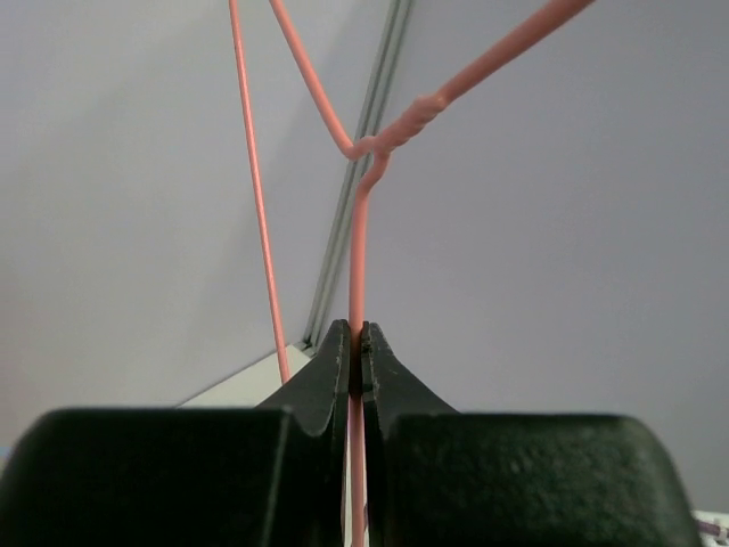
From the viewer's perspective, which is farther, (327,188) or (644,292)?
(327,188)

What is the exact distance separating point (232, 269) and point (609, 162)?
0.622 metres

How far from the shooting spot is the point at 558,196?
711mm

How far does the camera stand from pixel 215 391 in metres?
0.885

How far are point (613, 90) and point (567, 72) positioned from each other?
0.071 m

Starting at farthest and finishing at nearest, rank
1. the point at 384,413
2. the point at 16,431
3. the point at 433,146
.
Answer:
the point at 433,146 → the point at 16,431 → the point at 384,413

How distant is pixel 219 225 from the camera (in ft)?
2.248

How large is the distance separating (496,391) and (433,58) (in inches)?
24.74

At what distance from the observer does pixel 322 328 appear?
109.9 centimetres

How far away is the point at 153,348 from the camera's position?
702 mm

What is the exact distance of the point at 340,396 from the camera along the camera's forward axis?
91mm

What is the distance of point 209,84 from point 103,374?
0.437m

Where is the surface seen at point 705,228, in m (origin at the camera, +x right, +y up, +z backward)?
(0.469, 0.068, -0.607)

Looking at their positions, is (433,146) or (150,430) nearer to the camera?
(150,430)

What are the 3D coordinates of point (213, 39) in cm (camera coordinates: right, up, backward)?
(-18.3, 28.5, -52.6)

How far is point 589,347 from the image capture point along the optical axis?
745mm

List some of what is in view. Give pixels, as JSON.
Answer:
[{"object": "pink wire hanger", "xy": [361, 252]}]

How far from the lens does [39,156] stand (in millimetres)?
439
